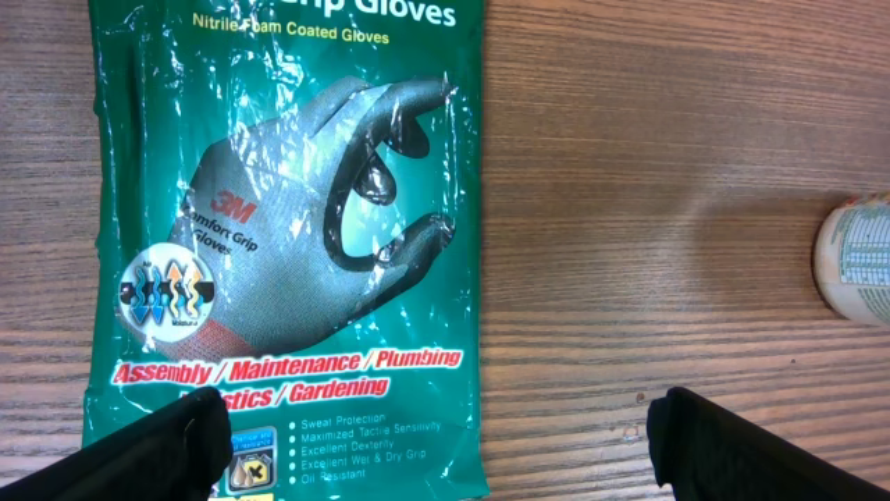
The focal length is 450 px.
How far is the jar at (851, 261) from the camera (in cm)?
22.5
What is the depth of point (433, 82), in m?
0.166
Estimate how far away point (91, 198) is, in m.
0.154
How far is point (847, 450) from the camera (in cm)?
23.7
